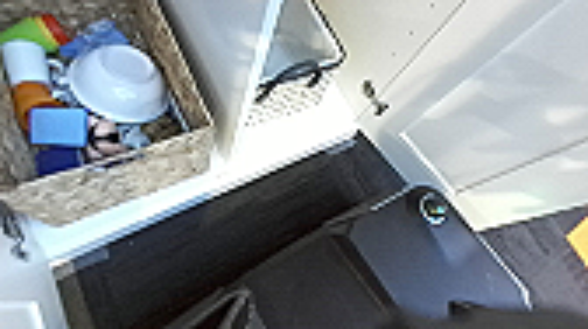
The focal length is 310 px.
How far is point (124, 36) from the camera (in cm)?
67.2
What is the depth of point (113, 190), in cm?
55.0
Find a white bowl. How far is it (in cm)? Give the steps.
Pixel: (113, 82)
Edges: (117, 47), (117, 120)
Apparent size = 120 − 47 = 73 px
True size ≈ 14.0 cm
Depth = focal length × true size / apparent size = 310 × 14.0 / 73 = 59.5 cm
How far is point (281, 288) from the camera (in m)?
0.52
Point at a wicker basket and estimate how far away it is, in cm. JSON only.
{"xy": [61, 197], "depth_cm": 48.0}
